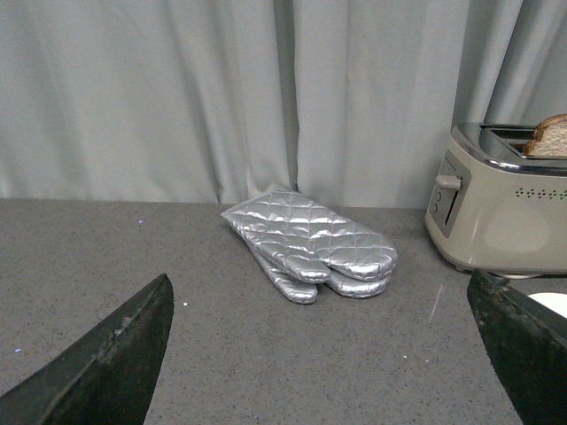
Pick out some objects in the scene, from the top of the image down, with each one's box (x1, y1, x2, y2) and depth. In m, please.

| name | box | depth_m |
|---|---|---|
| white curtain | [0, 0, 567, 207] | 0.567 |
| bread slice | [523, 114, 567, 157] | 0.450 |
| beige toaster | [425, 123, 567, 277] | 0.458 |
| silver oven mitt | [222, 189, 397, 293] | 0.545 |
| silver oven mitt | [249, 246, 391, 305] | 0.473 |

